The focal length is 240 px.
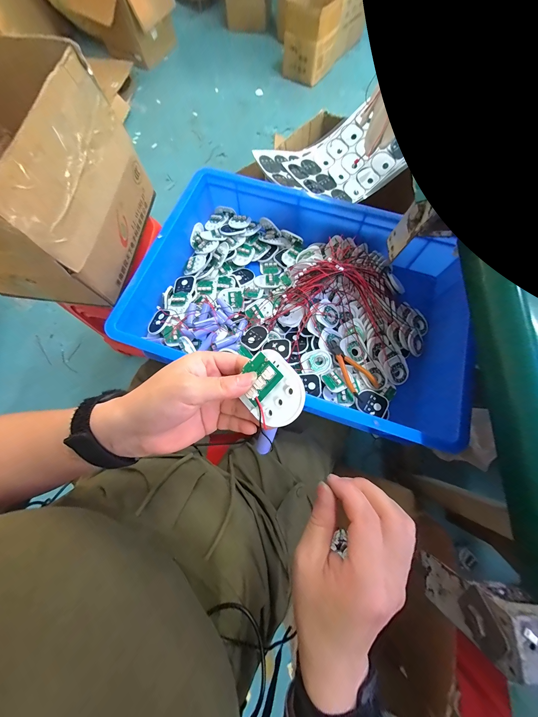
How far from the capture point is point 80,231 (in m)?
0.403

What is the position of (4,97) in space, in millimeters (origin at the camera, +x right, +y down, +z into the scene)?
(-519, -514, 467)

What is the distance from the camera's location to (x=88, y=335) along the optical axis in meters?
1.100

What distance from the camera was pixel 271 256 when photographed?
1.827 feet

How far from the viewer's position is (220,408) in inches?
8.49

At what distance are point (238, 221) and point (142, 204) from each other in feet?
0.753

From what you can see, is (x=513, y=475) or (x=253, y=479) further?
(x=253, y=479)

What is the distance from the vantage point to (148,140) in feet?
4.644

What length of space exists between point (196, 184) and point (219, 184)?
5.8cm

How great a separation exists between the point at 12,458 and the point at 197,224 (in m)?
0.513

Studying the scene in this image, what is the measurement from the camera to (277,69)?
1.475 m

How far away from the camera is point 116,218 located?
0.476m

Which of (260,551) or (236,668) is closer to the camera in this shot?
(236,668)

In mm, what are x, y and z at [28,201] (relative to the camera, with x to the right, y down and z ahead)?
(-342, -224, 339)

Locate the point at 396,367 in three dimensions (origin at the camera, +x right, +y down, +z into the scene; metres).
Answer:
(0.253, 0.019, 0.473)

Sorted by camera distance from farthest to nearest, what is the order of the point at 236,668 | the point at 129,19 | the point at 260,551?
the point at 129,19 → the point at 260,551 → the point at 236,668

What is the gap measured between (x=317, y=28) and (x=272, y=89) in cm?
31.8

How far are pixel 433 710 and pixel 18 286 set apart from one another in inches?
46.53

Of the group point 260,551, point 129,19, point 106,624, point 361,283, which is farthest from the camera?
point 129,19

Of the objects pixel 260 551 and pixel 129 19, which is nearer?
pixel 260 551

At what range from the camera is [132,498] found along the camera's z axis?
0.896 feet

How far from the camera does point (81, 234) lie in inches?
15.95

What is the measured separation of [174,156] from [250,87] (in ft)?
2.217
